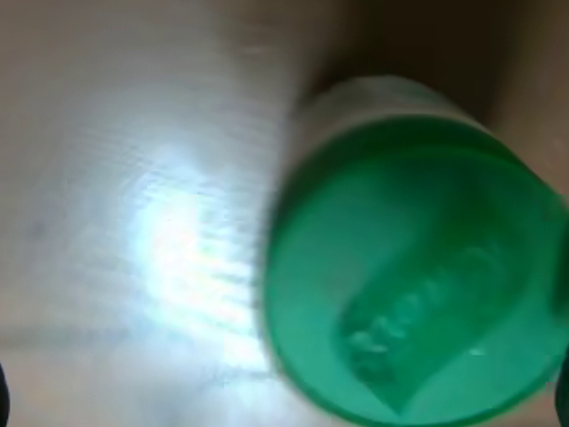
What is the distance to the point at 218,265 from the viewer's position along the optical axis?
20.1cm

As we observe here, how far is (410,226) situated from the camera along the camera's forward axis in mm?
99

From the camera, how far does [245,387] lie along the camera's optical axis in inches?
8.73

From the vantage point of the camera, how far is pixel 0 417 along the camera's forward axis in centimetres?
9.5

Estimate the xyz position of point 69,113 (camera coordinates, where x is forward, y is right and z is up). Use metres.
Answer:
(0.182, -0.073, 0.034)

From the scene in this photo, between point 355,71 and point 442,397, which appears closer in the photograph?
point 442,397

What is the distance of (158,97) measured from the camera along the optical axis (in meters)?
0.179

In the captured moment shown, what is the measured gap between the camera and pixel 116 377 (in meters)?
0.223

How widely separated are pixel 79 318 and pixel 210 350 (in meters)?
0.053

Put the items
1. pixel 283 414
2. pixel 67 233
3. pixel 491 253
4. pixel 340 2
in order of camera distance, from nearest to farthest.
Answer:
pixel 491 253, pixel 340 2, pixel 67 233, pixel 283 414

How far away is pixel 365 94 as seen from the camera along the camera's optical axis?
15.9cm

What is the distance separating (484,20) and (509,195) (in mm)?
91

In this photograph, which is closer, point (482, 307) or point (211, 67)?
point (482, 307)

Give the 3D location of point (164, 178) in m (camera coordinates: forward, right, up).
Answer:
(0.189, -0.042, 0.012)

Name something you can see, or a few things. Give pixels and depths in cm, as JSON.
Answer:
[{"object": "round green lid", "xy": [422, 250], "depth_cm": 9.9}]

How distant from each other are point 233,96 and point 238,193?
0.111 ft

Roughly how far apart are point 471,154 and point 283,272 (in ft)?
0.133

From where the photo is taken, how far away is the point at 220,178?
18.8 centimetres
